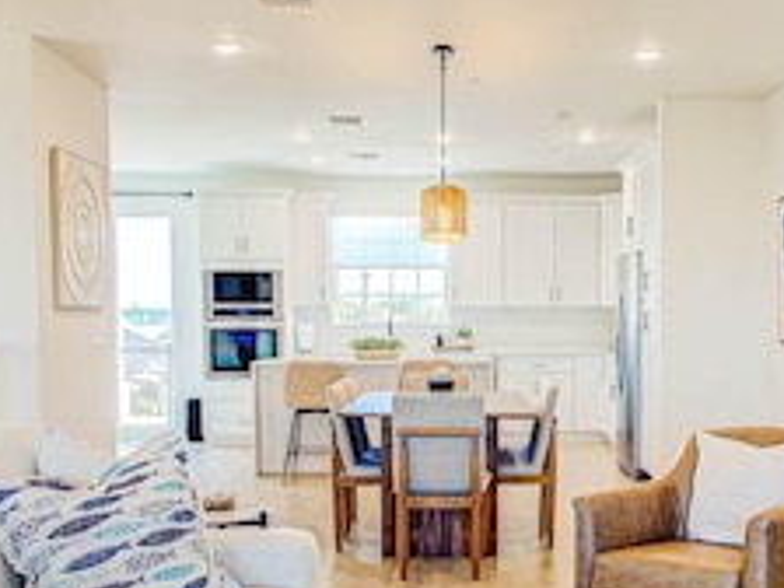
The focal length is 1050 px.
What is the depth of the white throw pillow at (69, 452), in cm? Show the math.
Edge pixels: (39, 436), (107, 467)
True span: about 19.2 cm
Apparent span = sqrt((107 - 39)^2 + (467 - 436)^2) = 75 px
Depth = focal length * true span / apparent span = 1050 * 19.2 / 75 = 268.8 cm
